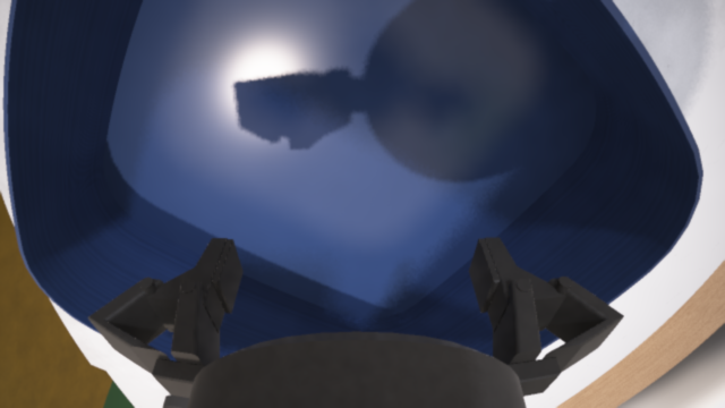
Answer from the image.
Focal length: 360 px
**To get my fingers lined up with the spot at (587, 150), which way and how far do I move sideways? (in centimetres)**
My estimate is 11.8 centimetres right.

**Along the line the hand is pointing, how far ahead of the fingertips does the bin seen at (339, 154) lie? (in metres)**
It's 0.059 metres.

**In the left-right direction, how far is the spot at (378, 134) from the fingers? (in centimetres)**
My estimate is 1.0 centimetres right.

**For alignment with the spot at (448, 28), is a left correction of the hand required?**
No

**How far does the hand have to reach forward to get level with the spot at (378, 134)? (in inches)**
It's 2.3 inches.

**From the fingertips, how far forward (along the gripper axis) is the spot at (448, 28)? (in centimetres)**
Roughly 5.8 centimetres ahead of the tips.

